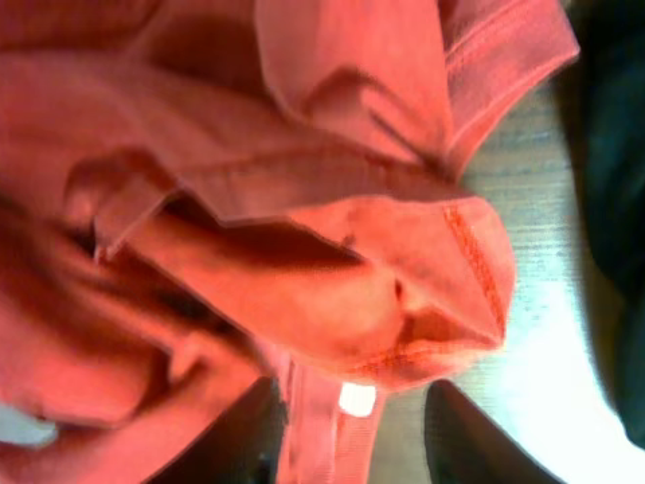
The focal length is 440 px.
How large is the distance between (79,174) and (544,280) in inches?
6.54

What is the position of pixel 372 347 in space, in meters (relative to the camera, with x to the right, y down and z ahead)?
(0.018, 0.037, 0.151)

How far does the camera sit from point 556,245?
5.74 inches

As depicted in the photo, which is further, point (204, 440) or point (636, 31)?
point (636, 31)

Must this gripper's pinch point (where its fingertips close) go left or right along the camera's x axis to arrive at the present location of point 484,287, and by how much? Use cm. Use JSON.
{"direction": "right", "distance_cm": 4.3}

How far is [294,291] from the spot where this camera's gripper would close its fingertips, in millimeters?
52

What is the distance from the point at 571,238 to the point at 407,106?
77 mm

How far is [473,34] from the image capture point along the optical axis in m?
0.113

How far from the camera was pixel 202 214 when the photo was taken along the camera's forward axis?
0.489ft

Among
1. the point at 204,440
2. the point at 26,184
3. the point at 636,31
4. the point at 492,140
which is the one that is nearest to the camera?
the point at 204,440

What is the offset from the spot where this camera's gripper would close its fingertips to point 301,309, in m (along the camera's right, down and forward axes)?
(-0.013, -0.013, 0.047)

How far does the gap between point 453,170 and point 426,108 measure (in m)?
0.021

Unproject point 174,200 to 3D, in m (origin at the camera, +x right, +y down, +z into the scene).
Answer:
(-0.049, -0.014, 0.149)

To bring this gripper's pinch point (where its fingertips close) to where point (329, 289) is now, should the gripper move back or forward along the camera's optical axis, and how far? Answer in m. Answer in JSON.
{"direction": "forward", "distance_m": 0.047}

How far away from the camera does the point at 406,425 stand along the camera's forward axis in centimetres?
18.4

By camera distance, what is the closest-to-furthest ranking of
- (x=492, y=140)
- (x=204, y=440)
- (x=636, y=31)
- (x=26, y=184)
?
(x=204, y=440), (x=636, y=31), (x=492, y=140), (x=26, y=184)

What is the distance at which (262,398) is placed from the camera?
0.081 m

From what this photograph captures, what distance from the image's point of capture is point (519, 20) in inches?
4.37

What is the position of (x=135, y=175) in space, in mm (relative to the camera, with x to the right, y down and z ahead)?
(-61, -22, 148)

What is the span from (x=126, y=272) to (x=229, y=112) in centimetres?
7.1

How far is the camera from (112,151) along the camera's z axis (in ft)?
0.485

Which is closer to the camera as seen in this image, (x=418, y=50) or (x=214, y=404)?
(x=418, y=50)

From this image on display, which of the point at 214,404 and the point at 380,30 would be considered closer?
the point at 380,30

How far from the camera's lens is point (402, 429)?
0.185 metres

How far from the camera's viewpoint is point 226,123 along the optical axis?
0.125m

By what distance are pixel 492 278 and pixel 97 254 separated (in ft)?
0.434

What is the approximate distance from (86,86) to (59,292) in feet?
0.231
